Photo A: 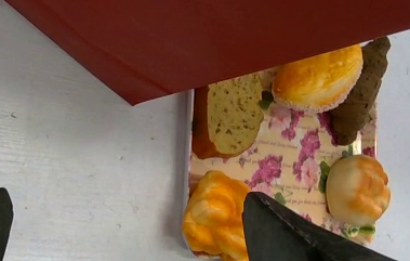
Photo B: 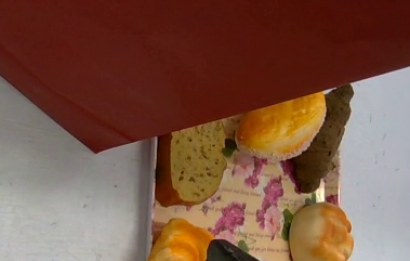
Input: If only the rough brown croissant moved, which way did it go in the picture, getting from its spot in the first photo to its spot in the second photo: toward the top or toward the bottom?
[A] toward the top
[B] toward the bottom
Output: [B] toward the bottom
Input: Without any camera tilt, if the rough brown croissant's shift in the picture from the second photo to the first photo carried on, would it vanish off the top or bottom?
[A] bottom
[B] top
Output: [B] top
